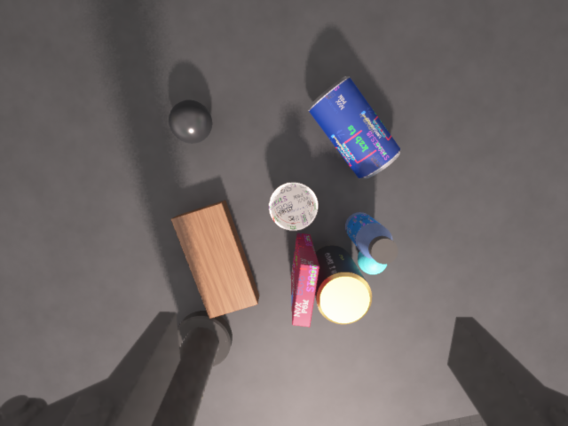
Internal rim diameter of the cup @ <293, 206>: 2.4 in
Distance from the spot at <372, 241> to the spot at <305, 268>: 3.3 in
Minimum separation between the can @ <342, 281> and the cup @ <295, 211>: 2.0 in
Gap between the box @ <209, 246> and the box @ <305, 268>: 2.2 in
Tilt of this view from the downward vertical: 10 deg
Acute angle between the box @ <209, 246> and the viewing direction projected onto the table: 21 deg
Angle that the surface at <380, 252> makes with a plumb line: 90 deg
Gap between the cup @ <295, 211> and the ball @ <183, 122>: 4.7 in
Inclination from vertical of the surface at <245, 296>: 90 deg
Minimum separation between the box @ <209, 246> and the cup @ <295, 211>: 2.6 in
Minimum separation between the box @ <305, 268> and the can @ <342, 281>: 0.2 in
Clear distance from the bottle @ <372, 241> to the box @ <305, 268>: 2.1 in
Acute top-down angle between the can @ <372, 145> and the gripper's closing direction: 51 deg
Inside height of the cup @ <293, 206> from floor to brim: 1.9 in
